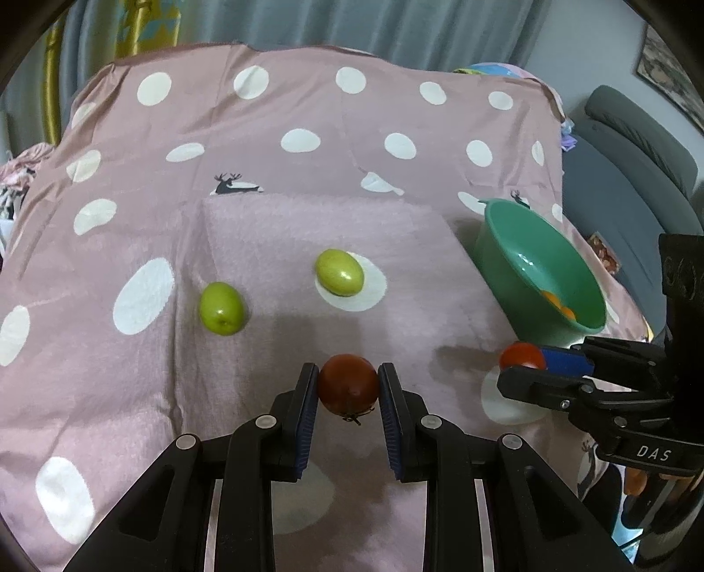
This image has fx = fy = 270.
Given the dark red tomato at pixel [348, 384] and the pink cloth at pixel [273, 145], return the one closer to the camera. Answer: The dark red tomato
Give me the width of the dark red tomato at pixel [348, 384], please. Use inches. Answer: 1.1 in
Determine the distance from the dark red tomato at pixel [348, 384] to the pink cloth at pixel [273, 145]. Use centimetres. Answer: 43.2 cm
